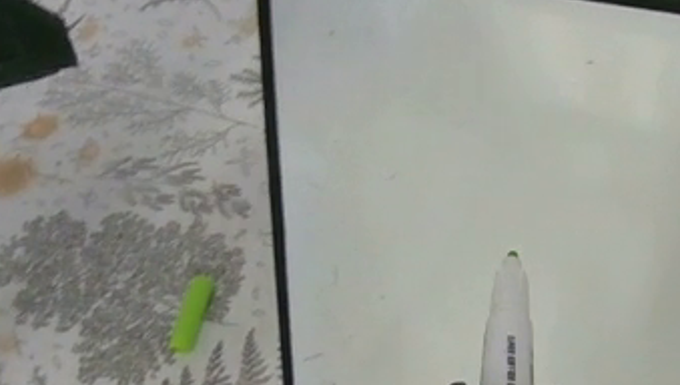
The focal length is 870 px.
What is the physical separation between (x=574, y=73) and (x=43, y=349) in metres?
0.343

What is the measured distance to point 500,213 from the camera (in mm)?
310

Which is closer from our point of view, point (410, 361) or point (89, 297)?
point (410, 361)

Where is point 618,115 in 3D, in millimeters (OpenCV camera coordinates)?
(90, -26, 274)

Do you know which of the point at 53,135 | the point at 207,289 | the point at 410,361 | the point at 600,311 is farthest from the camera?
the point at 53,135

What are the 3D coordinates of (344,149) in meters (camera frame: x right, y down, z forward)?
(0.003, -0.016, 0.337)

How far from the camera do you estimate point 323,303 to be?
370 millimetres

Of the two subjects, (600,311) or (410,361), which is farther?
(410,361)

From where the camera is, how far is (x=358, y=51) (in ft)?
1.045

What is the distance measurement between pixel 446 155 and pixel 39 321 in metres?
0.293

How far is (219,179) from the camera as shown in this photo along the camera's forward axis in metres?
0.533

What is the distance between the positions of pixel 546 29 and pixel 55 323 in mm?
340

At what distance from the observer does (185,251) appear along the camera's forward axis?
0.510 meters

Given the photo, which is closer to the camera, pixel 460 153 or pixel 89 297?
pixel 460 153

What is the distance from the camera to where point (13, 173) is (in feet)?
1.915

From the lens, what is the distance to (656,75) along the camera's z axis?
0.863 ft

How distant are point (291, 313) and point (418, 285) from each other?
0.220 ft

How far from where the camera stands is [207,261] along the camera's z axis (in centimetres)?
50.1

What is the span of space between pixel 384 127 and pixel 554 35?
75mm

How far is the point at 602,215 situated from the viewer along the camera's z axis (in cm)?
28.8

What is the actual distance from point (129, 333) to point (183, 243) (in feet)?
0.193

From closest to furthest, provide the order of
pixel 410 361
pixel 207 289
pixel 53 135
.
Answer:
pixel 410 361, pixel 207 289, pixel 53 135

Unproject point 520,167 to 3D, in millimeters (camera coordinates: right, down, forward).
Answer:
(63, -9, 299)
